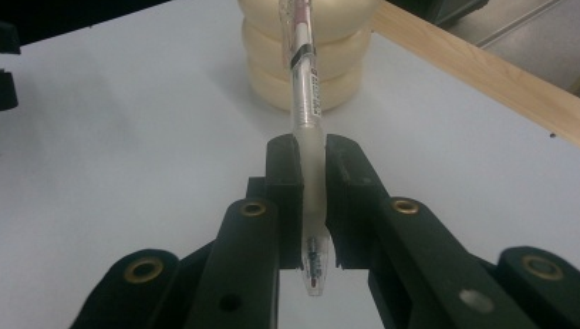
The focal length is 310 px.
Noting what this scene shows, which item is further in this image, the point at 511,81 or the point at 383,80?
the point at 511,81

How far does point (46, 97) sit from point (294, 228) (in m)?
0.31

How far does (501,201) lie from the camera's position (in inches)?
8.45

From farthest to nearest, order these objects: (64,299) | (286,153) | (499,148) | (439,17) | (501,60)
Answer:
(439,17) > (501,60) > (499,148) > (64,299) > (286,153)

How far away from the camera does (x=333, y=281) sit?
7.24 inches

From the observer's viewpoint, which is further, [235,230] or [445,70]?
[445,70]

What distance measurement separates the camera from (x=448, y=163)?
23.5 centimetres

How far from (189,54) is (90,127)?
12.2 centimetres

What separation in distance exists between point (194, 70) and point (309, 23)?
0.21 meters

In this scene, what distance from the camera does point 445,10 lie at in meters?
1.60

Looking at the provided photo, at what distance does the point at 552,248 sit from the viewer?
19.4 cm

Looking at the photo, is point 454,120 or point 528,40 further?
point 528,40

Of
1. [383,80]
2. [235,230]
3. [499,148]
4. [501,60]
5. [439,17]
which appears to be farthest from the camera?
[439,17]

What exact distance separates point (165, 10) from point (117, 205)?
0.27m

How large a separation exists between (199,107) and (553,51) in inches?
80.05

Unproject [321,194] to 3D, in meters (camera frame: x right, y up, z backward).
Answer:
(0.010, -0.009, -0.095)

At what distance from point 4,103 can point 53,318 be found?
0.13 meters

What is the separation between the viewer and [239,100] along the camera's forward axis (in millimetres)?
278

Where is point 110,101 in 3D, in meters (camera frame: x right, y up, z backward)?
(-0.163, 0.057, -0.278)

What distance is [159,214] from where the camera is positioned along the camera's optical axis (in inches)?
8.25

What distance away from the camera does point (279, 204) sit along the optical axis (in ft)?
0.26

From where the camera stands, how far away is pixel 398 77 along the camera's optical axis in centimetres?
29.8

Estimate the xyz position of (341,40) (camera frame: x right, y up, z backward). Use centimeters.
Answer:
(3.6, 8.6, -21.3)
